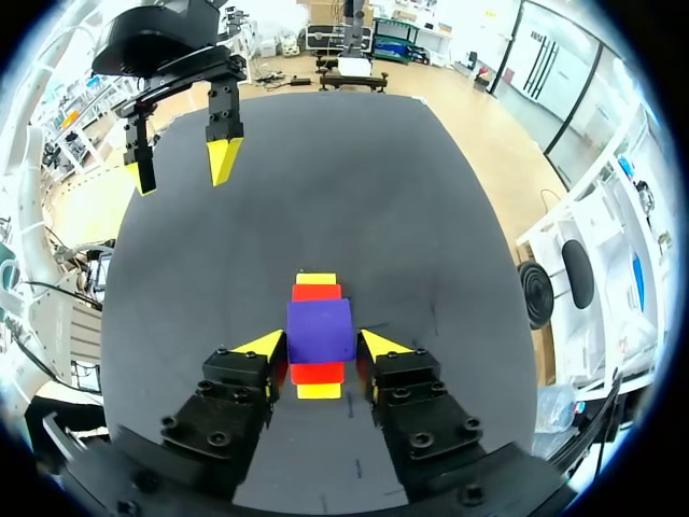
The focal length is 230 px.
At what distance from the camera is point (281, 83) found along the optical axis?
2.042 meters

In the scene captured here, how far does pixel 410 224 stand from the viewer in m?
0.302

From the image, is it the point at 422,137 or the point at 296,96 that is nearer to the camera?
the point at 422,137

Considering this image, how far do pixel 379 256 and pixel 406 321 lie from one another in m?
0.086

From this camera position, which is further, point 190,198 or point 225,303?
point 190,198

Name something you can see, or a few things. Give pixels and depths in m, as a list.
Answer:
- purple cube (320, 327): 0.095 m

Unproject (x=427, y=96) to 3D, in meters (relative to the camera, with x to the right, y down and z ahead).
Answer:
(1.149, -1.835, 2.046)

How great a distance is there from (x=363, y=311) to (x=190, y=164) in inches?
15.42

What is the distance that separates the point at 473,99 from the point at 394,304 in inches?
140.23

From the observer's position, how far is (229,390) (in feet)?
0.196

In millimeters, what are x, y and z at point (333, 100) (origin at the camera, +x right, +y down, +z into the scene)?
(6, -348, 442)

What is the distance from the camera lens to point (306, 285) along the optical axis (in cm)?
14.1

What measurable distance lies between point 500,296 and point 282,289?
30.1 centimetres

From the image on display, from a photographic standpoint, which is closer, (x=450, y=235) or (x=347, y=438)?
(x=347, y=438)

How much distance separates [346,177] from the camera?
1.094 ft

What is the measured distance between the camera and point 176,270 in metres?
0.259

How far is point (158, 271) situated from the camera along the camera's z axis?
257 mm

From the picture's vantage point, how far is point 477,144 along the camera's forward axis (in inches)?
66.32
